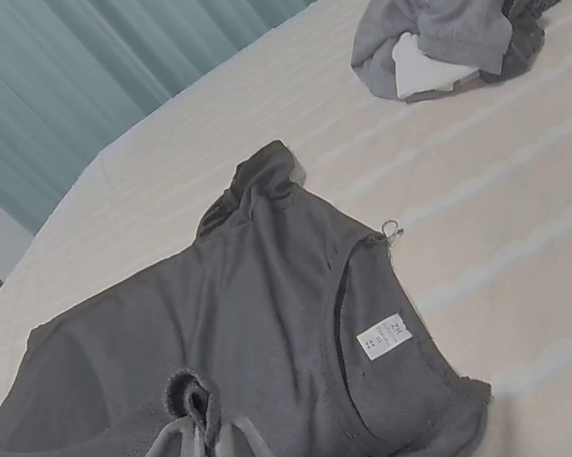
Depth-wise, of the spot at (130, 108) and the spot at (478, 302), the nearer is the spot at (478, 302).
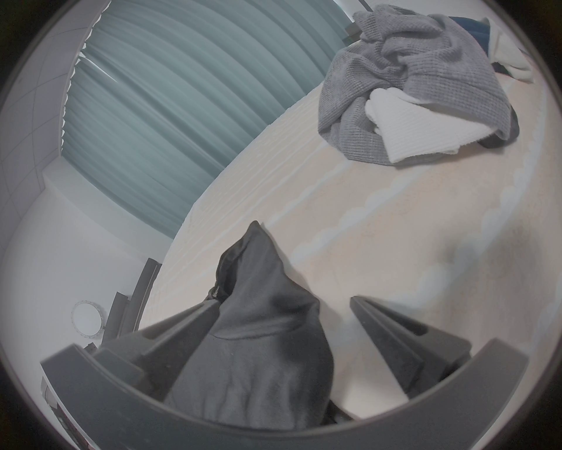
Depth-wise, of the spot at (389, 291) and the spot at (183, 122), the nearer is the spot at (389, 291).
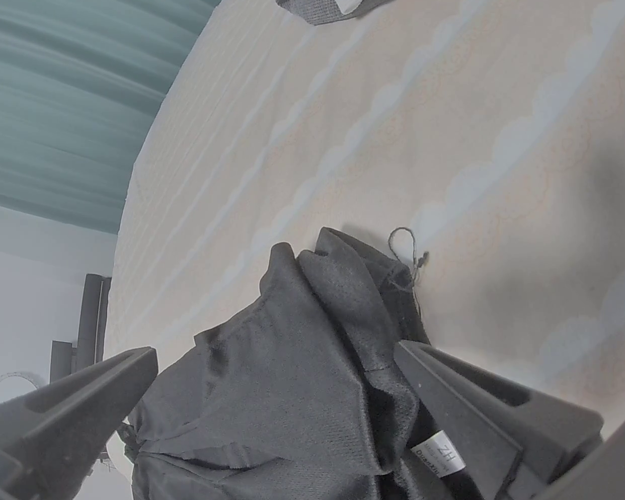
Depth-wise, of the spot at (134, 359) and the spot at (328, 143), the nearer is the spot at (134, 359).
